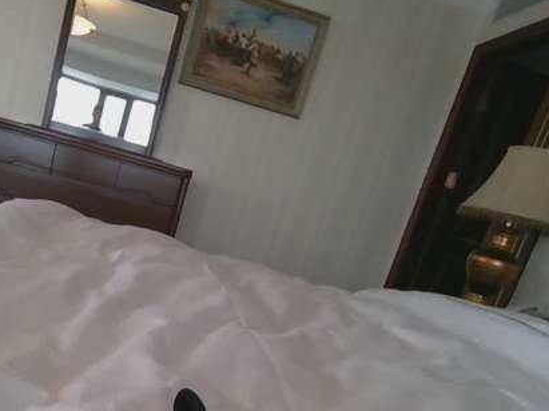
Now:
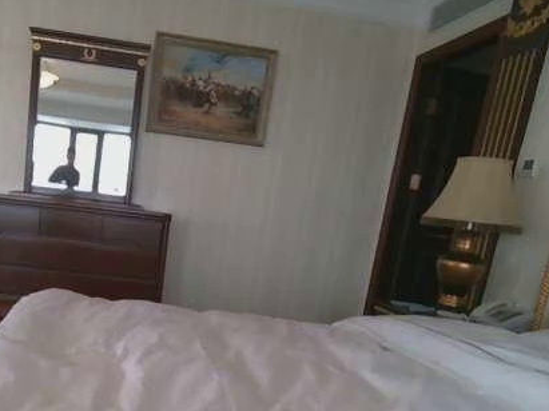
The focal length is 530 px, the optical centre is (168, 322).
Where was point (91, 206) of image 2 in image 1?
[109, 149]
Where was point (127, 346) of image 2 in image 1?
[124, 254]
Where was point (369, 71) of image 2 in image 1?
[422, 54]
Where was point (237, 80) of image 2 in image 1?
[282, 43]
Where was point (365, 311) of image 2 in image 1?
hidden
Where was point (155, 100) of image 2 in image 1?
[193, 51]
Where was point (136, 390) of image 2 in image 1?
[127, 282]
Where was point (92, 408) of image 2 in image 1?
[69, 284]
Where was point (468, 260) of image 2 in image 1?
[501, 259]
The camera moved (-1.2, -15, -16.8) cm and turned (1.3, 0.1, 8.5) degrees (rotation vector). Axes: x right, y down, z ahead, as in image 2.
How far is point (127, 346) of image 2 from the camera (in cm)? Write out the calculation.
Match in image 1: (124, 254)
Lens distortion: small
Corrected for the turn = (124, 254) rotated by (-1.3, -0.1, -8.5) degrees = (115, 273)
Parallax in y = 273 - 346 = -73 px
Pixels from centre = 273 - 322 = -49 px
Depth = (focal length · move down - pixels from centre · move ahead) / parallax = (530 · (-15) - (-49) · (-16.8)) / (-73) = (-7950 - 823.2) / (-73) = -8773.2 / (-73) = 120.2 cm
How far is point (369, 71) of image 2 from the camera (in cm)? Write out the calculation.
Match in image 1: (422, 54)
Lens distortion: small
Corrected for the turn = (422, 54) rotated by (-1.3, -0.1, -8.5) degrees = (377, 35)
Parallax in y = 35 - 71 = -36 px
Pixels from centre = 35 - 322 = -287 px
Depth = (focal length · move down - pixels from centre · move ahead) / parallax = (530 · (-15) - (-287) · (-16.8)) / (-36) = (-7950 - 4821.6) / (-36) = -12771.6 / (-36) = 354.8 cm
